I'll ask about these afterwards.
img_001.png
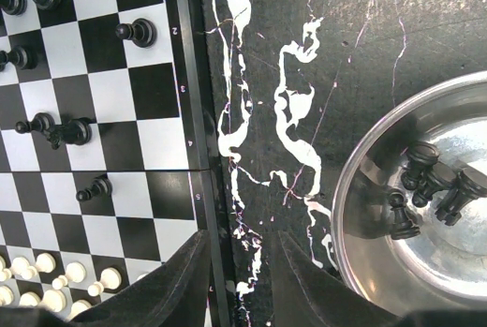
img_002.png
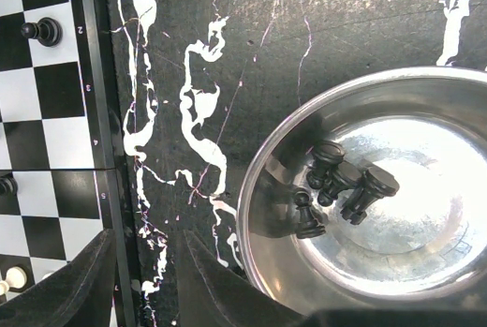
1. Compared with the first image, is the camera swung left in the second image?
no
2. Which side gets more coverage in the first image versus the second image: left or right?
left
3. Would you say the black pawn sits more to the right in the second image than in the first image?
no
